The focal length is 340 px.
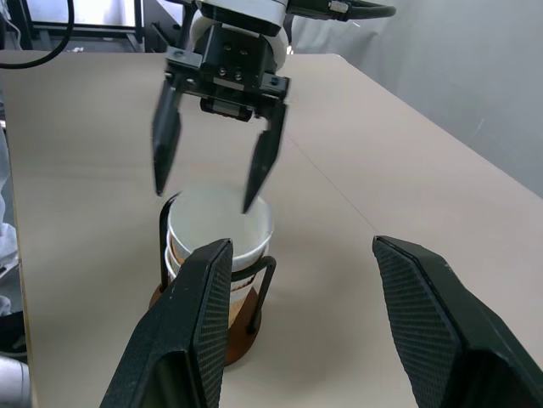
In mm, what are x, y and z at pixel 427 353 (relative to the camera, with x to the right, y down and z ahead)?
(34, 31, 70)

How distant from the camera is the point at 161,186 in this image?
22.6 centimetres

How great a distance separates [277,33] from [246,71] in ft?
0.100

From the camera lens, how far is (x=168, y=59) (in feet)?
0.643

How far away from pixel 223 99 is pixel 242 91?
0.042 feet

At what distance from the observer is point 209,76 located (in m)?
0.192

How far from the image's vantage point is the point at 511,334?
0.203 ft

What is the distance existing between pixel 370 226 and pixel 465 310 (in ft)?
1.263

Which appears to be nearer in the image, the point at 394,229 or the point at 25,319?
the point at 25,319

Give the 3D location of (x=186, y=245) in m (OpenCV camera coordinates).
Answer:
(-0.051, 0.025, 0.211)

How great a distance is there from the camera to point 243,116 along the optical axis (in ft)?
0.736

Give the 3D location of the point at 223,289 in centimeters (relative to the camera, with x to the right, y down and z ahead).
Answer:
(-1.1, 2.1, 8.5)

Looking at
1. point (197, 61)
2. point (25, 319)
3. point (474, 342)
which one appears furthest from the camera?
point (25, 319)

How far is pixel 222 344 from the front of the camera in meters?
0.080

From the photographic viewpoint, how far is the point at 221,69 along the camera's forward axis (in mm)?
188

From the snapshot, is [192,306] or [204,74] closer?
[192,306]

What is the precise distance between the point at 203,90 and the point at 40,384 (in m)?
0.246

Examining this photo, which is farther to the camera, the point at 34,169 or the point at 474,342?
the point at 34,169

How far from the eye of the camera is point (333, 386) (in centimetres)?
28.5

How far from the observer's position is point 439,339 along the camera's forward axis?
2.56 inches

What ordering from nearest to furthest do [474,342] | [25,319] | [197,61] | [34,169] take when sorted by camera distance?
[474,342]
[197,61]
[25,319]
[34,169]

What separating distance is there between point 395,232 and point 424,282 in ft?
1.286

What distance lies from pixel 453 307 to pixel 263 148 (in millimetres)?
167
